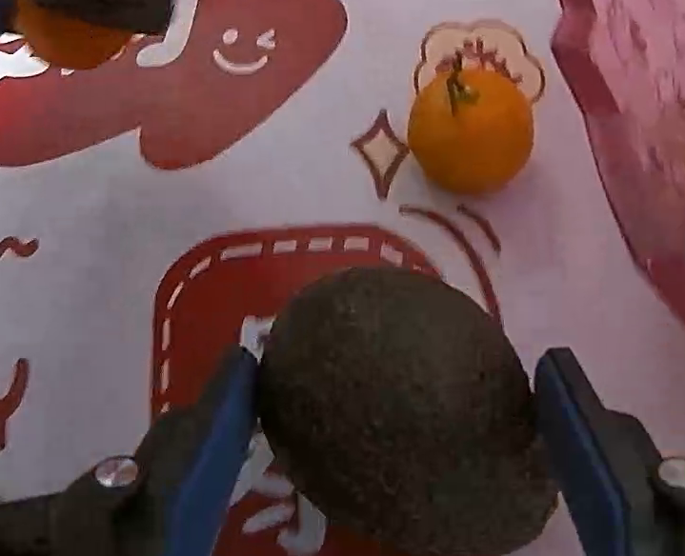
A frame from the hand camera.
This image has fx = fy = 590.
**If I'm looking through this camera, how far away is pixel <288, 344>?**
11.5 cm

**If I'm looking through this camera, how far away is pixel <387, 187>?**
19.0 cm

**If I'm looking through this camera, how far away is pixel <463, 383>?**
10.5 cm

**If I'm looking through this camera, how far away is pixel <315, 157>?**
19.7 cm

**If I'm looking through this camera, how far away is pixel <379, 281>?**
11.7 cm

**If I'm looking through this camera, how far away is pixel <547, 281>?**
17.3 cm

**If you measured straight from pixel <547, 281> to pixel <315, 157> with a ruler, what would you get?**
8.8 cm

